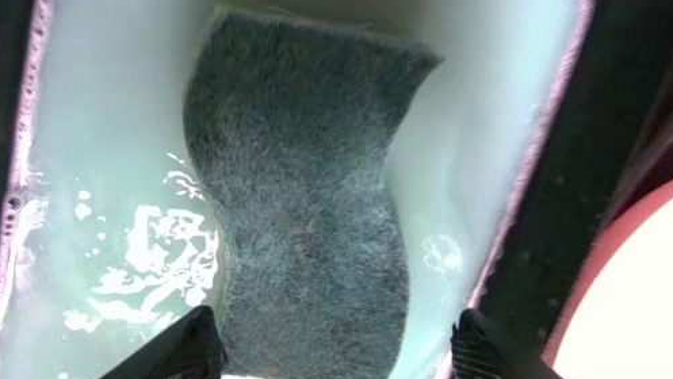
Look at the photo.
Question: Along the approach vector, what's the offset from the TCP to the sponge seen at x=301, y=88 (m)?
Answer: Something like 0.049 m.

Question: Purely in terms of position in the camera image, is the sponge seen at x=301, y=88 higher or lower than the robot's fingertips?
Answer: The sponge seen at x=301, y=88 is higher in the camera image.

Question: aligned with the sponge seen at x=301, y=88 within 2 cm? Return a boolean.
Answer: False

